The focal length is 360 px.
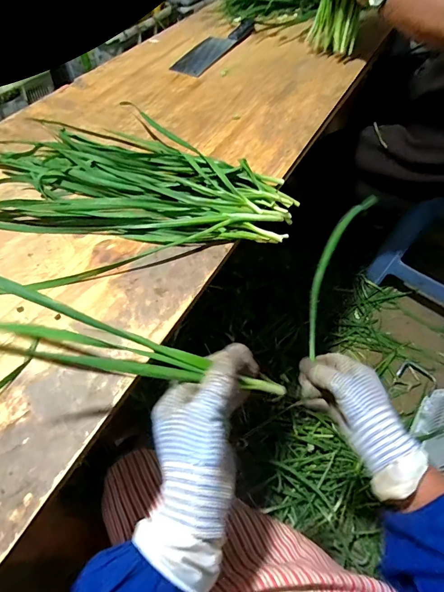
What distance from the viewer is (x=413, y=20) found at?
22.54 inches

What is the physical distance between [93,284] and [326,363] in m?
0.287

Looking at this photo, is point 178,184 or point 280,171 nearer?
point 178,184

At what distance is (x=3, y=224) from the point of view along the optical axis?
44.0cm

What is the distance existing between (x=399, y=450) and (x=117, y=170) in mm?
474

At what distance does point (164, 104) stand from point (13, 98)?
0.965 meters

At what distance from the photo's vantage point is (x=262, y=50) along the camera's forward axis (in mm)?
774

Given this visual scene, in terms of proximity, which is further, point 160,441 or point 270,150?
point 270,150

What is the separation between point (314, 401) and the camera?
432mm

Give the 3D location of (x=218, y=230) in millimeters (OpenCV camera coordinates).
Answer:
(-4, -79, 437)

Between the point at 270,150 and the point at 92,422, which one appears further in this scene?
the point at 270,150

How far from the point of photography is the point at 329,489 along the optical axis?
78.6 cm

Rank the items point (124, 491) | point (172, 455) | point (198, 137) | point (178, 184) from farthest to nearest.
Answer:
point (198, 137), point (178, 184), point (124, 491), point (172, 455)

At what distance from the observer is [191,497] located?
0.258 metres

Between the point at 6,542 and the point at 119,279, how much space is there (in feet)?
0.792

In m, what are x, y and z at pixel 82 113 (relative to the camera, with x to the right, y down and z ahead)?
(-0.231, -0.303, 0.600)

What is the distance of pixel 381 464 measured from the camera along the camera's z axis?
36.1cm

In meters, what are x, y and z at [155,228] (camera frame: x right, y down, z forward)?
(-0.080, -0.082, 0.436)

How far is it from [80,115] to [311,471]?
0.833m

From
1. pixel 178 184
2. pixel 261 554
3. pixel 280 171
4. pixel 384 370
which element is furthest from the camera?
pixel 384 370

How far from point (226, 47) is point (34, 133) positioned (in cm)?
45.8

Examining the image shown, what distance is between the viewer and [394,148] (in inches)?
30.38

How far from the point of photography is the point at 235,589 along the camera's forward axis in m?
0.332
